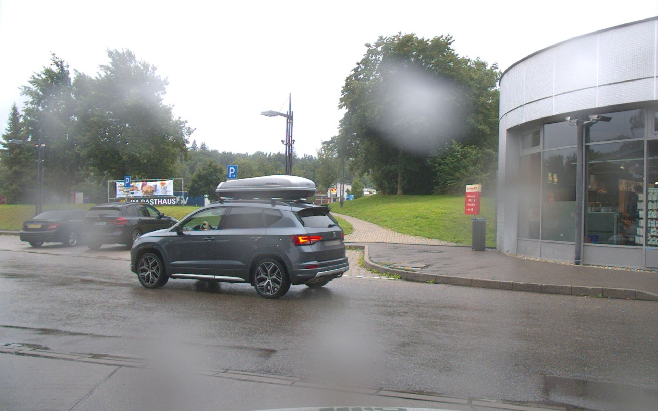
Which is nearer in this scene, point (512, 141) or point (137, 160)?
point (512, 141)

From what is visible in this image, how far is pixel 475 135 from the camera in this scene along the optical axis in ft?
140

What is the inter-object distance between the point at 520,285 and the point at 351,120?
114 ft

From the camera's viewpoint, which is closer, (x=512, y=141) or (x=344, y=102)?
(x=512, y=141)

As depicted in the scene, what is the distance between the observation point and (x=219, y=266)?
31.2 ft

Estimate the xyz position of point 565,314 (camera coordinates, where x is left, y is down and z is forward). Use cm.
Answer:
(-334, 155, 798)

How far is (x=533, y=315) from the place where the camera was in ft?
25.9

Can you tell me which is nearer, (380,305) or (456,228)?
(380,305)

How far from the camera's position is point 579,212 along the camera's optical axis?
45.6 ft

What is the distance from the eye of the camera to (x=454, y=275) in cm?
1103

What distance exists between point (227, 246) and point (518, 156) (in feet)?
35.0

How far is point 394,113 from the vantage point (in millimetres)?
48130

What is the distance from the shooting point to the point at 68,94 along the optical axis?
2036 inches

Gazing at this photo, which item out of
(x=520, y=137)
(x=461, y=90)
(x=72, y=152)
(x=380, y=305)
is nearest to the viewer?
(x=380, y=305)

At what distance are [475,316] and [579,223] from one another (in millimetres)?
7364

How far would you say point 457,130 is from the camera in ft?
145

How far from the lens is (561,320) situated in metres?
7.63

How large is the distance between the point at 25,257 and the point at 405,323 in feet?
46.9

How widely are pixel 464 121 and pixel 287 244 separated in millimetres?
37777

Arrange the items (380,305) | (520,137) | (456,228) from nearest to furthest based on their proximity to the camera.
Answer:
(380,305) < (520,137) < (456,228)

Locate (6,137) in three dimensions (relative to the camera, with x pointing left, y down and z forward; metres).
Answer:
(27.13, -5.08, 45.82)

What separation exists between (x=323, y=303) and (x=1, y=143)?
152ft

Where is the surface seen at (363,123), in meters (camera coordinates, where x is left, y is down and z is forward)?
(-2.24, -5.77, 42.70)
